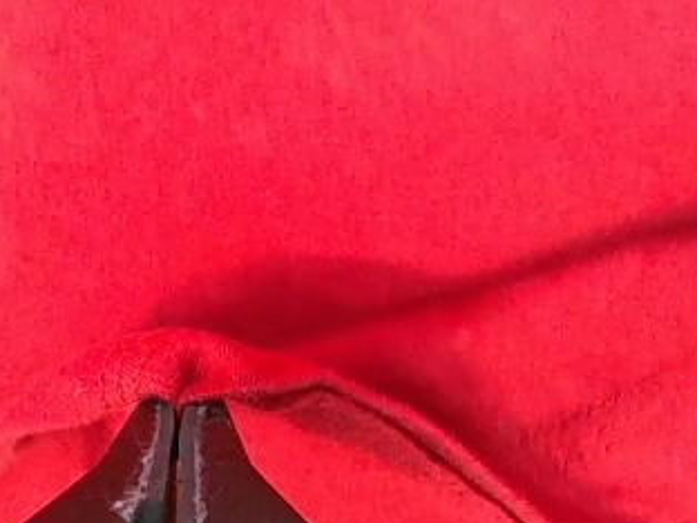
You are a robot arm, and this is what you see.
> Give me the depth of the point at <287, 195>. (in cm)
17.6 cm
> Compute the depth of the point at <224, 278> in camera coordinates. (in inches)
7.2 in
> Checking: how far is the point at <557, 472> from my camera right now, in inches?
7.2 in
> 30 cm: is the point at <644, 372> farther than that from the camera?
no
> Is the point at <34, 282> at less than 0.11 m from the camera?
no
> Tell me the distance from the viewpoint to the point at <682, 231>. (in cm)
17.2 cm
